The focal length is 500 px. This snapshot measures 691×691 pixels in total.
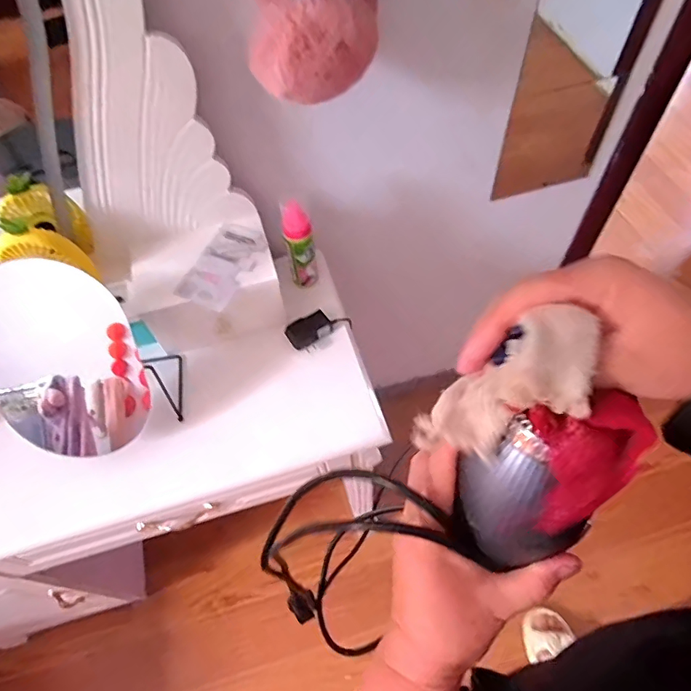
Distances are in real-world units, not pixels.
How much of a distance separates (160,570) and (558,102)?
5.520 ft

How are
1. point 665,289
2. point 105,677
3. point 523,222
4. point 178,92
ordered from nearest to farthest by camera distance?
point 665,289 < point 178,92 < point 523,222 < point 105,677

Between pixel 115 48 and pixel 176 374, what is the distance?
42.2 cm

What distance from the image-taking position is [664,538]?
3.722 ft

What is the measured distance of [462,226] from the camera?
92.0cm

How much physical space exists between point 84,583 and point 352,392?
769 millimetres

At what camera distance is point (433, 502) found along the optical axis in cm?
29.0

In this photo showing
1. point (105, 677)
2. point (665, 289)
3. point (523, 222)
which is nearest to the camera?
point (665, 289)

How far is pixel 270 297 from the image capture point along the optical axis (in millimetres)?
721

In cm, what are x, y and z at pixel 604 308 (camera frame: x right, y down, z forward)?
(13.0, -1.8, 25.1)

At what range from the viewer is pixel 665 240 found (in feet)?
4.56

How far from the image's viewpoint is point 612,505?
3.842 ft

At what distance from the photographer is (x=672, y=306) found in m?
0.25

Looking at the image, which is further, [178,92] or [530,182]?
[530,182]

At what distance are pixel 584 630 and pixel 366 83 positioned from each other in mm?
1167

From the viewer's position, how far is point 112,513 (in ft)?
2.31

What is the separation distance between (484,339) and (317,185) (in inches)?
23.79

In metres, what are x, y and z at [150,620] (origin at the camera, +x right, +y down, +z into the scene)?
(-0.438, 0.617, 1.123)

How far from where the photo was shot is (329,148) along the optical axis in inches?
30.24

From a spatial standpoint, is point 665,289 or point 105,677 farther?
point 105,677

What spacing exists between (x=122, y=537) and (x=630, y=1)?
162.9 centimetres

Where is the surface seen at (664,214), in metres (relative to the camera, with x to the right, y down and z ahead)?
(0.891, -0.365, 1.399)
